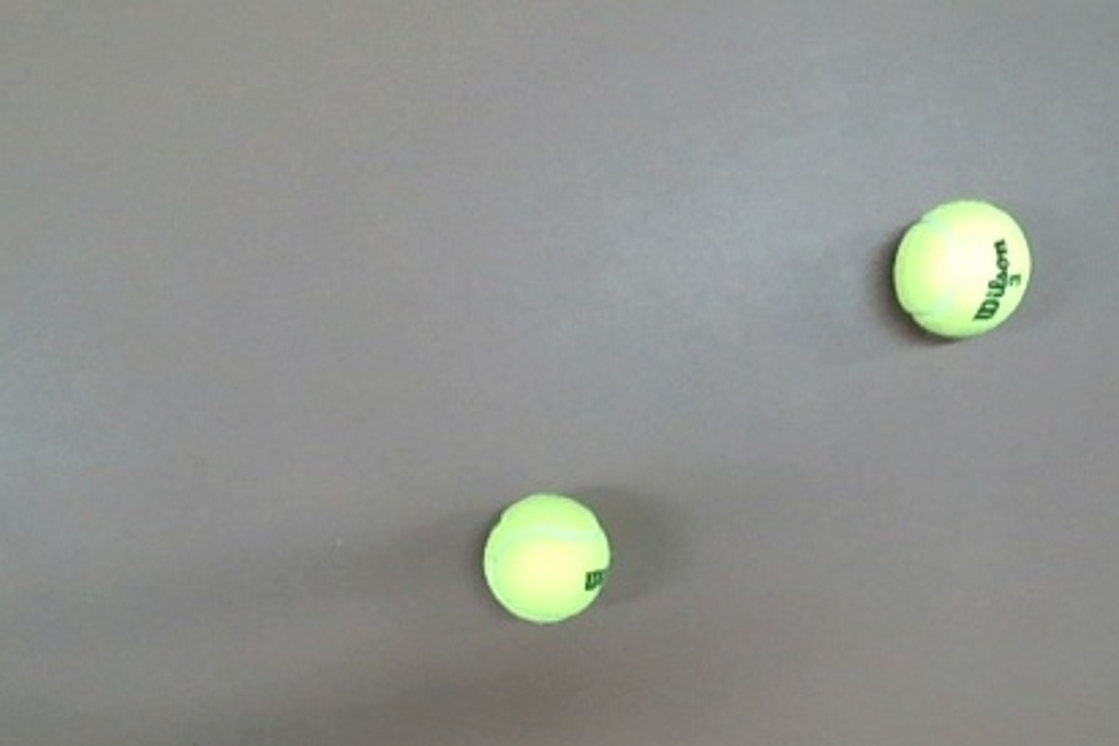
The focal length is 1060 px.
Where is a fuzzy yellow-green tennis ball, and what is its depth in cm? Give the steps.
Pixel: (965, 265)
Edge pixels: (914, 318), (1011, 222)
Size in the image = sqrt((1011 - 914)^2 + (318 - 222)^2) = 136 px
Physical size ≈ 6.6 cm
Depth = focal length * physical size / size in the image = 1060 * 6.6 / 136 = 51.4 cm
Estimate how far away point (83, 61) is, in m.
0.579
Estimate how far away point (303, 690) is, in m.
0.613
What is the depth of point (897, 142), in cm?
57.6
